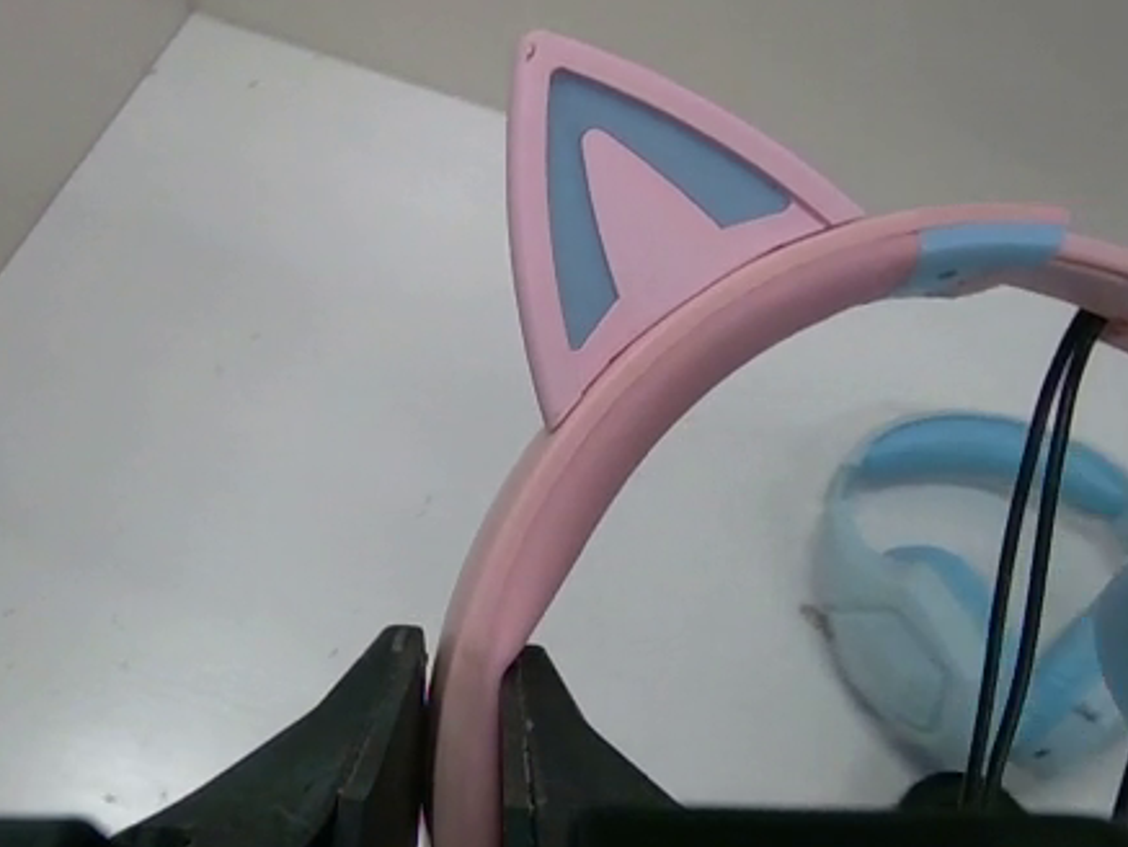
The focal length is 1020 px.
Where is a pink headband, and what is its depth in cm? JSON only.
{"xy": [695, 295], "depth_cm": 13.1}
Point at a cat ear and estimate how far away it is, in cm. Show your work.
Pixel: (644, 192)
Endpoints: (521, 53), (689, 297)
Span in the image = √((689 - 521)² + (297 - 53)²) = 296 px
Actual span ≈ 3.8 cm
Distance from the camera = focal length × actual span / span in the image = 1020 × 3.8 / 296 = 13.1 cm
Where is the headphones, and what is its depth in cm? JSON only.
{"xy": [677, 244], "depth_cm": 13.1}
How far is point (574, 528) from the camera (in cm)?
13.0
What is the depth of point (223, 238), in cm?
65.5
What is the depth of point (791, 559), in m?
0.599
